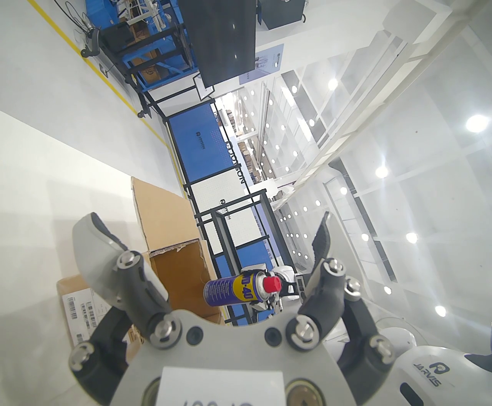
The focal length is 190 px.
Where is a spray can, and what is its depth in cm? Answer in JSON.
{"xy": [250, 287], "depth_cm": 39.7}
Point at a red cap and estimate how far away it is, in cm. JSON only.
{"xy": [272, 283], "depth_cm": 39.6}
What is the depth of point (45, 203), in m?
0.290
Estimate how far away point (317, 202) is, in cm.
595.8
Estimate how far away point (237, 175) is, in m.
3.498
